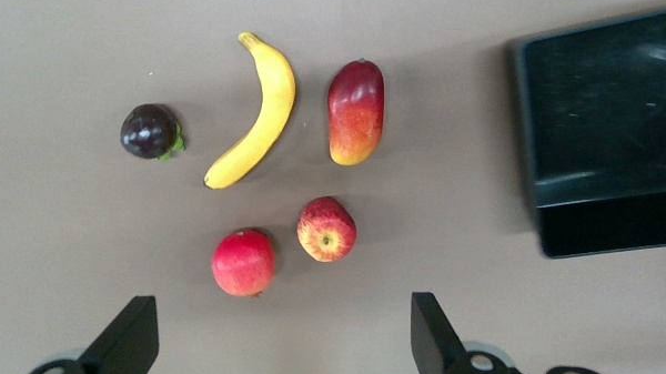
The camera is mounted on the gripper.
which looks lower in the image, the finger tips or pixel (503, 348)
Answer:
pixel (503, 348)
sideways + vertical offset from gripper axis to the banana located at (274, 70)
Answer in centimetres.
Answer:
3.4 centimetres left; 11.2 centimetres up
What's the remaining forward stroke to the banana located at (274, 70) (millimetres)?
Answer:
321 millimetres
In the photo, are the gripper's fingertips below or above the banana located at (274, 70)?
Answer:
below
